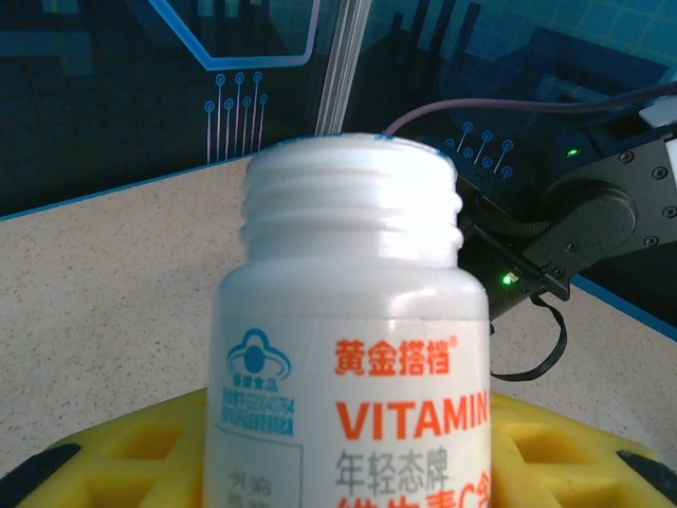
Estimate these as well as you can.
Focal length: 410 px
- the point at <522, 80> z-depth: 24.1 inches
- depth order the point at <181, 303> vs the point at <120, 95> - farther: the point at <120, 95>
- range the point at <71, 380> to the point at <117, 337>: 2.1 inches
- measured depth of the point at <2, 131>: 17.6 inches
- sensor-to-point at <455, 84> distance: 26.6 inches
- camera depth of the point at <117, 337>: 14.8 inches
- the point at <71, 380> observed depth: 13.1 inches
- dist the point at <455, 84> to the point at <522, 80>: 4.2 inches
